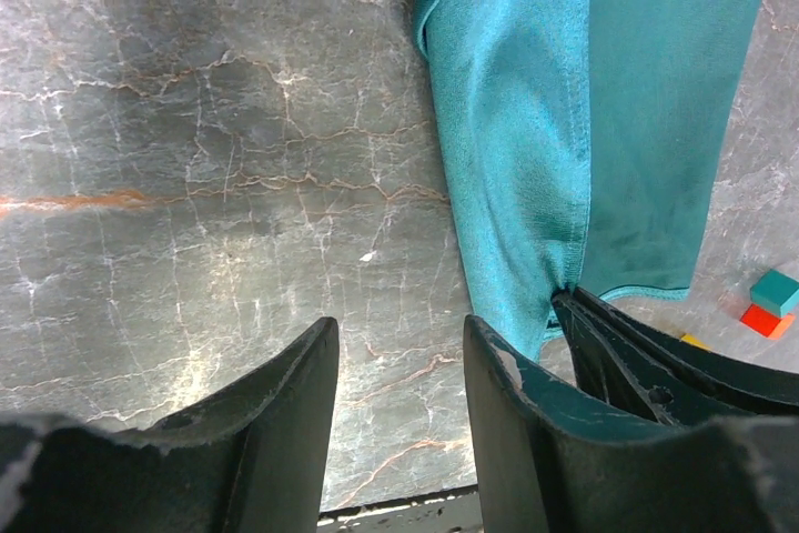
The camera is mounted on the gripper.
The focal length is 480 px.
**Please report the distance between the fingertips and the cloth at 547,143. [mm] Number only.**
104

